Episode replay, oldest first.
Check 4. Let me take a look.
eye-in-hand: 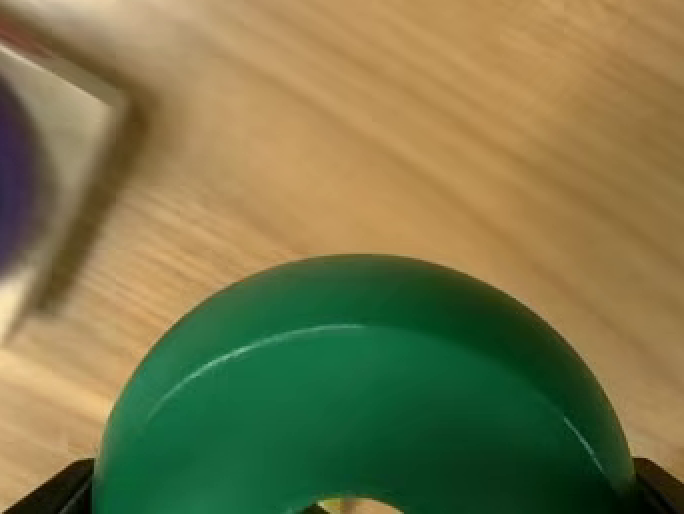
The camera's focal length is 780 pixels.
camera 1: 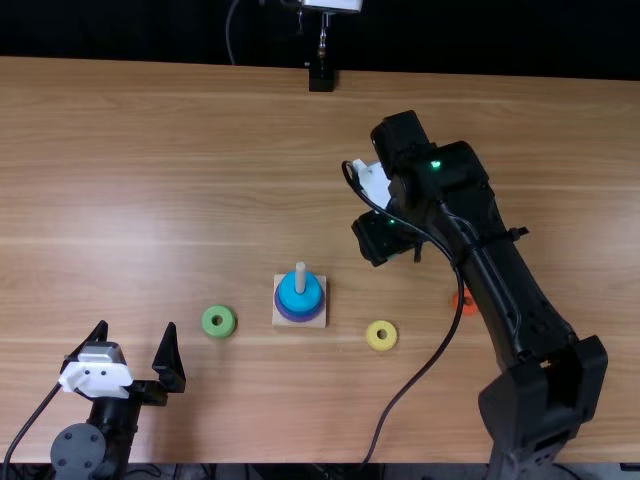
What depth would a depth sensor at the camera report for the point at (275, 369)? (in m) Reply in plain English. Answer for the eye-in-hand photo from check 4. From where the picture was taken, the point at (275, 369) is about 0.079 m away.
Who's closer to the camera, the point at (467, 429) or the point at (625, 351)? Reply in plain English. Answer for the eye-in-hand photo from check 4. Out of the point at (467, 429) and the point at (625, 351), closest to the camera is the point at (467, 429).
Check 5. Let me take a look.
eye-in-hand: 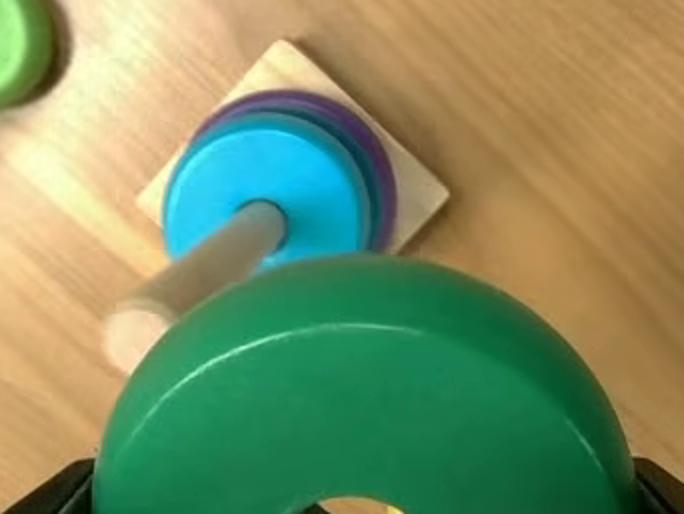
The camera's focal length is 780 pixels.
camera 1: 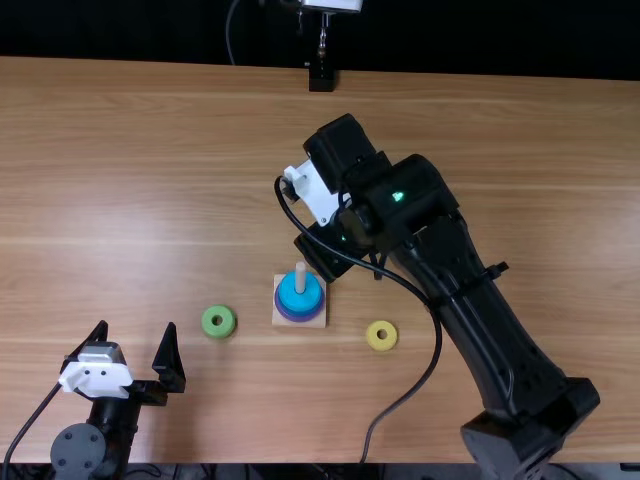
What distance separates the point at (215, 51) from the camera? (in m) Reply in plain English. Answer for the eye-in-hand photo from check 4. The point at (215, 51) sits 0.208 m from the camera.
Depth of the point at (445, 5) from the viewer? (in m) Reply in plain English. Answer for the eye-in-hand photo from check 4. Measured from the camera, the point at (445, 5) is 0.198 m away.
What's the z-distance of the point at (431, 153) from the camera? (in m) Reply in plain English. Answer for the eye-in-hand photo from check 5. The z-distance from the camera to the point at (431, 153) is 0.299 m.
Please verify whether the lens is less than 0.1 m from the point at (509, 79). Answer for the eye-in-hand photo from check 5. No.
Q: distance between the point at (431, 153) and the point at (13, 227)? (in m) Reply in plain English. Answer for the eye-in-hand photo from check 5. The straight-line distance between the point at (431, 153) and the point at (13, 227) is 0.171 m.
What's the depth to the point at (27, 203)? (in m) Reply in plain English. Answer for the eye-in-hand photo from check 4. Looking through the camera, the point at (27, 203) is about 0.197 m away.
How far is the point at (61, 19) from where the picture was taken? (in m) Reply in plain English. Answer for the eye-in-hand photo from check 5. Looking through the camera, the point at (61, 19) is about 0.297 m away.
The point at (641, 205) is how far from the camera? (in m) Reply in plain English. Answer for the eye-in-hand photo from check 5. Relative to the camera, the point at (641, 205) sits at a depth of 0.297 m.
